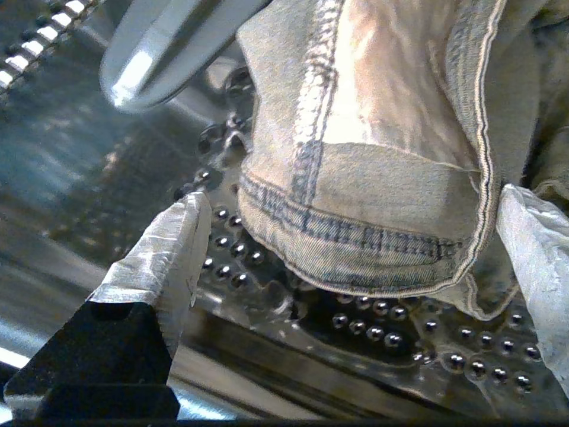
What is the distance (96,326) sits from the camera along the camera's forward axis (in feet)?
0.242

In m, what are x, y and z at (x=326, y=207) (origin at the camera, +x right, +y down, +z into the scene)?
(0.014, -0.002, 0.125)

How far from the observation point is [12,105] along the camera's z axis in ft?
0.704

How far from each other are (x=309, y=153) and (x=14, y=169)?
0.570 feet

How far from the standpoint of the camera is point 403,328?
0.677 ft

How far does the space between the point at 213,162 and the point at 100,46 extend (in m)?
0.093

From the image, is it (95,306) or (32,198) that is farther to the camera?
(32,198)

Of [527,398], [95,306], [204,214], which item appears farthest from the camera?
[527,398]

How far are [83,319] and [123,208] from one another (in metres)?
0.167

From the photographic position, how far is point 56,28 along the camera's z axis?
8.88 inches

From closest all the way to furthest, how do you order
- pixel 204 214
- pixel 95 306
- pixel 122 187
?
pixel 95 306 < pixel 204 214 < pixel 122 187

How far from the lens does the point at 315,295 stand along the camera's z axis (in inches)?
8.79

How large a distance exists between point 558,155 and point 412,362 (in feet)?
0.429

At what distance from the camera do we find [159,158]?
243 millimetres

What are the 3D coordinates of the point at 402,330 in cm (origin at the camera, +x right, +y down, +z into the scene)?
(6.6, 6.5, 20.6)

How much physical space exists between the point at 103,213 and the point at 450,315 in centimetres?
20.4

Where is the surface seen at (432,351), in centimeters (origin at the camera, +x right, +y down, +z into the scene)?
(7.9, 7.4, 19.7)

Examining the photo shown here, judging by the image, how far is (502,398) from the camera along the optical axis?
17.7cm

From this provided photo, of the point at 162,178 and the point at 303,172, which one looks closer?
the point at 303,172

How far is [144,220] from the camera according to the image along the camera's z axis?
233mm

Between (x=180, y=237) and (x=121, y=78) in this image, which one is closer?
(x=180, y=237)

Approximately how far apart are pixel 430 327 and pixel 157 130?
20.0cm

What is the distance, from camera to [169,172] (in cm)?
24.3
